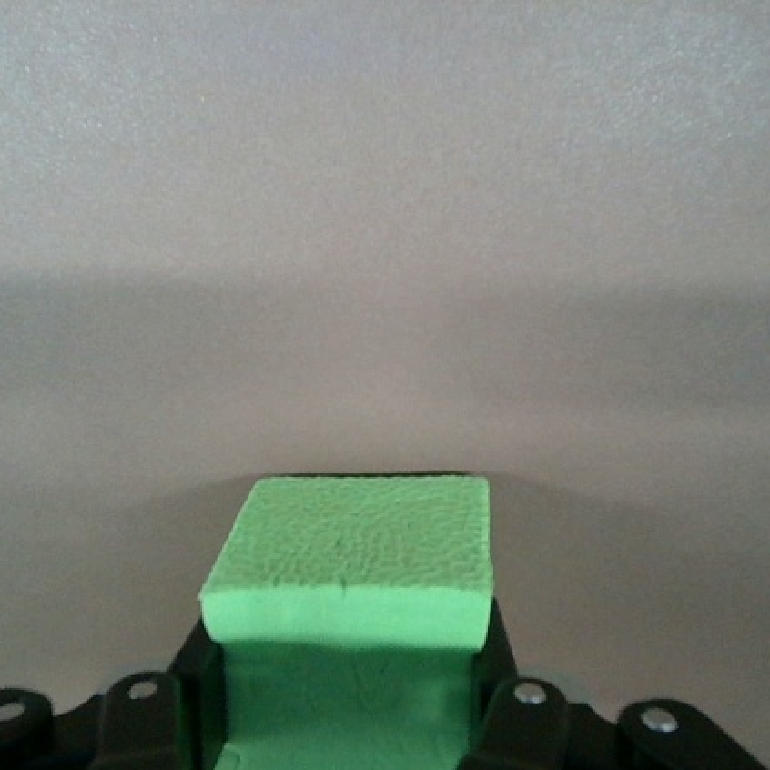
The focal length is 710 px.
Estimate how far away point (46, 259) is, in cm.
17.5
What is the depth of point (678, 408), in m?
0.18
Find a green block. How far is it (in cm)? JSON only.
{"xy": [350, 587], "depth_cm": 13.0}
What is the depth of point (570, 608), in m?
0.20
